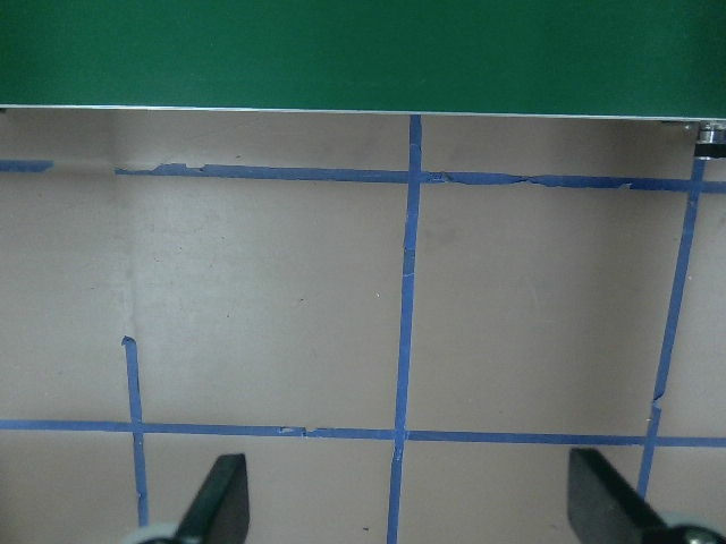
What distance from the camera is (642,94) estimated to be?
359 millimetres

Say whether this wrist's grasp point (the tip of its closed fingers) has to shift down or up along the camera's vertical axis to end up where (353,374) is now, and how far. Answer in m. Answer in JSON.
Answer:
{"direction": "down", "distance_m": 0.036}

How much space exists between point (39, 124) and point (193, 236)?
5.98 inches

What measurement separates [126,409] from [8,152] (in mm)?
245

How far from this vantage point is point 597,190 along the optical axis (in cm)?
44.6

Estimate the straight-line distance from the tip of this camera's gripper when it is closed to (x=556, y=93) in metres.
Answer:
0.292

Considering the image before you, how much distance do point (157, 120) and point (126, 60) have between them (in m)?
0.079

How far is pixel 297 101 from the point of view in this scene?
1.181 ft

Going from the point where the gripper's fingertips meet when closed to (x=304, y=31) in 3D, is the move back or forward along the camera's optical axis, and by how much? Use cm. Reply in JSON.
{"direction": "forward", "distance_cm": 19.2}

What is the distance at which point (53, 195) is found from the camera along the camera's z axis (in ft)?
1.457

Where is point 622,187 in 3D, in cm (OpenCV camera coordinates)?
(21.7, -7.1, 44.5)

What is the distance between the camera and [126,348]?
1.560 ft

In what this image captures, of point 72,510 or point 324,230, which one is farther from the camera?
point 72,510

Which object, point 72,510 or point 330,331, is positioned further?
point 72,510

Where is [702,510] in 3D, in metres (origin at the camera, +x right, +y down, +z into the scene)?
(0.334, 0.236, 0.518)

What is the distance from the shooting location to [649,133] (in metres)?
0.435

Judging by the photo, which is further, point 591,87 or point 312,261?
point 312,261

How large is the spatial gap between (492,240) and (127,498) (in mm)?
425

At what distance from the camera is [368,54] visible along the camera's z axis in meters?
0.355

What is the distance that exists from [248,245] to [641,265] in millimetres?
342

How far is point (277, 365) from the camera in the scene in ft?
1.577

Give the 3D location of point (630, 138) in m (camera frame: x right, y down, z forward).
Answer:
(0.219, -0.110, 0.436)

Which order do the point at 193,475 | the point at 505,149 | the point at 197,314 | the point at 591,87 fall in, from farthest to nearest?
the point at 193,475 > the point at 197,314 > the point at 505,149 > the point at 591,87

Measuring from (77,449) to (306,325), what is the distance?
0.829ft

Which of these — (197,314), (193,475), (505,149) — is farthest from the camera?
(193,475)

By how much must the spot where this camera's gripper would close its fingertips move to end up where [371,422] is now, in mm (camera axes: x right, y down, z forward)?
(-6, 83, 334)

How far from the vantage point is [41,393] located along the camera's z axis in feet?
1.593
